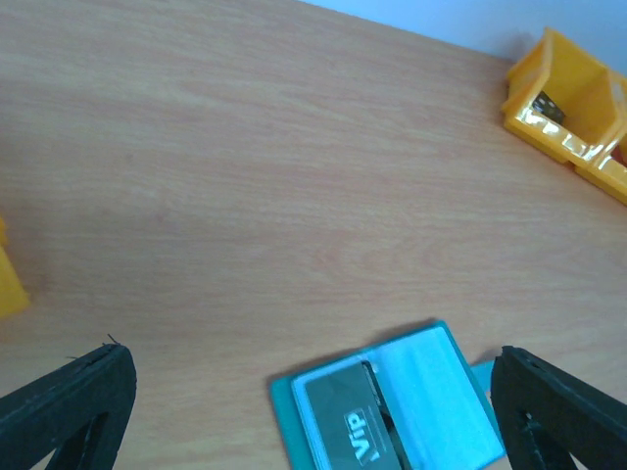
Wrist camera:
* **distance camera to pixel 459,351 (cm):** 30
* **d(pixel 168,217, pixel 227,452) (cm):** 16
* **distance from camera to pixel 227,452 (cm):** 22
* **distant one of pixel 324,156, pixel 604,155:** pixel 604,155
